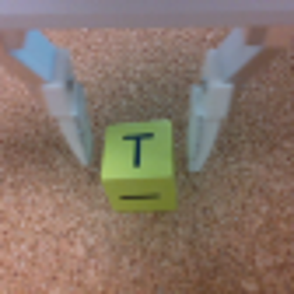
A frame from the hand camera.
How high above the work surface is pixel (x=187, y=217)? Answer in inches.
0 inches
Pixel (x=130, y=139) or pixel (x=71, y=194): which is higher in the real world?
pixel (x=130, y=139)
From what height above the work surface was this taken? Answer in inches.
7 inches
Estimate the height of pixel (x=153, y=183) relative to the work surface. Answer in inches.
1 inch
